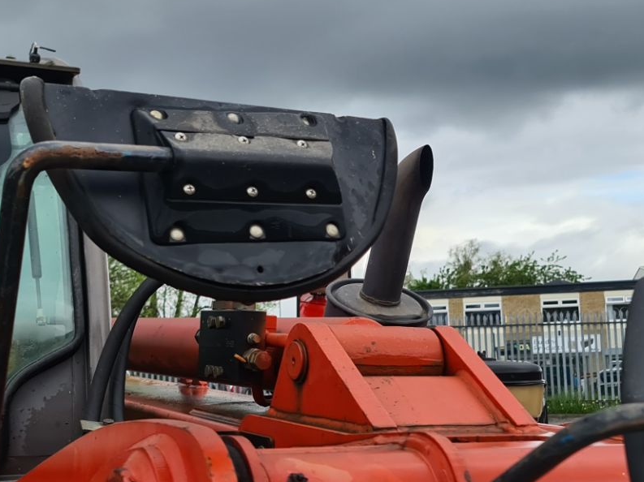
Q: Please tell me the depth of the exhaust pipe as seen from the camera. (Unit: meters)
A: 2.16
